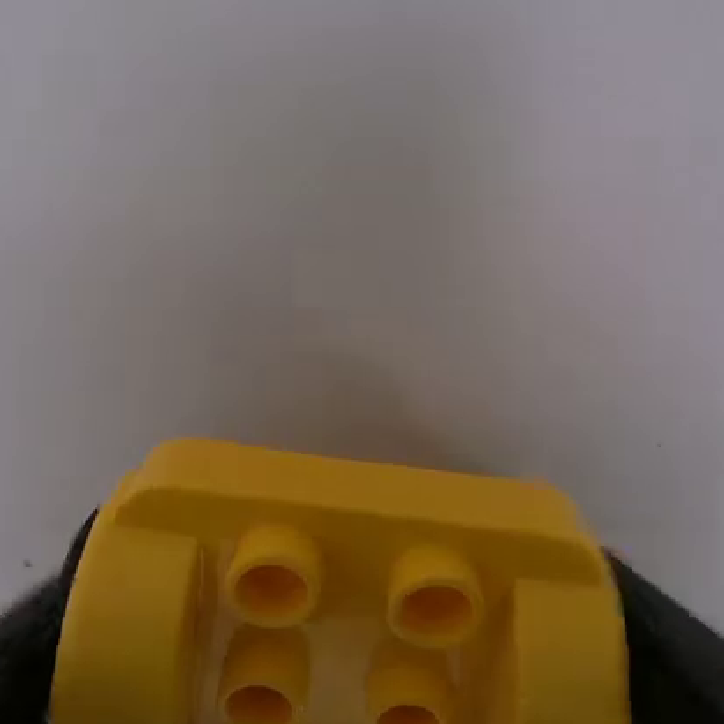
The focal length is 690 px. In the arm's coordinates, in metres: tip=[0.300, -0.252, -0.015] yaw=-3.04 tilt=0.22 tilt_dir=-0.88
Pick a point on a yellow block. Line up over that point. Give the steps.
Yellow block: at (349, 485)
Spot straight below the gripper: (341, 590)
Gap right in the picture ~ 0.002 m
Gap up in the picture ~ 0.023 m
Picture right, in the arm's axes = (cos(yaw), sin(yaw)) = (cos(-3.04), sin(-3.04)) = (-0.995, -0.101)
Picture up, in the arm's axes = (-sin(yaw), cos(yaw)) = (0.101, -0.995)
Move = gap right * picture right + gap up * picture up = 0.002 * (-0.995, -0.101) + 0.023 * (0.101, -0.995) = (0.000, -0.023) m
Target = tip + move = (0.300, -0.252) + (0.000, -0.023) = (0.300, -0.275) m
Length of the move = sqrt(0.000**2 + (-0.023)**2) = 0.023 m
Lined up before the move (within 0.02 m)? 0.023 >= 0.02, so no
